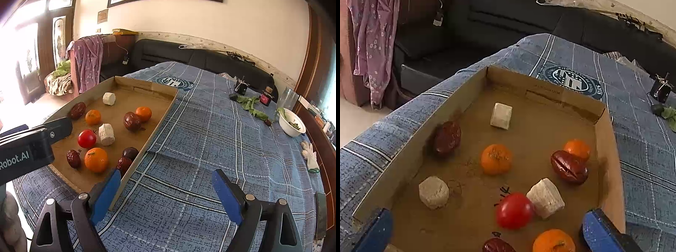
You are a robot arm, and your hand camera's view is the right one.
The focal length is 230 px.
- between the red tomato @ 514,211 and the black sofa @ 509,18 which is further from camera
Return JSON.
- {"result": "black sofa"}
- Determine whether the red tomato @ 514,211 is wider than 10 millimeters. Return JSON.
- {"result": true}
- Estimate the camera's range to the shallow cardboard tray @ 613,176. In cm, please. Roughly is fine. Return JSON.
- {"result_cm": 22}
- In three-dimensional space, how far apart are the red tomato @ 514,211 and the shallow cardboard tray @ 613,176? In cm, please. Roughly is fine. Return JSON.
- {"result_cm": 13}
